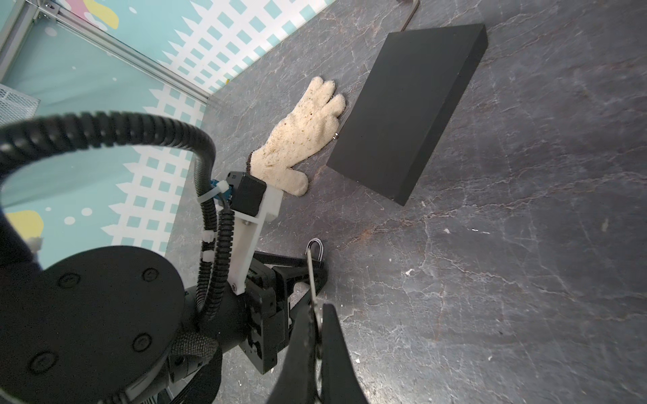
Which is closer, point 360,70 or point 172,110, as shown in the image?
point 360,70

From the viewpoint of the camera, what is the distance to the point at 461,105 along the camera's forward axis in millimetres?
210

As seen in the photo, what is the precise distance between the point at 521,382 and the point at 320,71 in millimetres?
399

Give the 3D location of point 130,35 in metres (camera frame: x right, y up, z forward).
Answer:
(-0.524, 0.414, 0.630)

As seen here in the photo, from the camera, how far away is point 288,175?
13.92 inches

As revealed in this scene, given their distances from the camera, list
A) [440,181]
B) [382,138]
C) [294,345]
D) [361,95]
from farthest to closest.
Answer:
[361,95] → [382,138] → [440,181] → [294,345]

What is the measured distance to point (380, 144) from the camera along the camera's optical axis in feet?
0.748

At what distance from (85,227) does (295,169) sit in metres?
0.669

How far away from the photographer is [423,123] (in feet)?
0.665

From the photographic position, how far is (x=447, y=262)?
0.615ft

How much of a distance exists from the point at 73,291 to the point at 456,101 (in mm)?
285

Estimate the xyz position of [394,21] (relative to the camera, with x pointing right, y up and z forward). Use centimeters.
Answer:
(9.8, 20.8, 29.3)

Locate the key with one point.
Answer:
[311, 276]

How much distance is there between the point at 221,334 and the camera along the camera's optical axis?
175 mm

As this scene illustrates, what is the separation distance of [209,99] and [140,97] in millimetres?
201

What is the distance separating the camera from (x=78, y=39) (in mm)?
615

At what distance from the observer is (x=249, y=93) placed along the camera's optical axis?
21.47 inches

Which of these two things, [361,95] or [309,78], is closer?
[361,95]
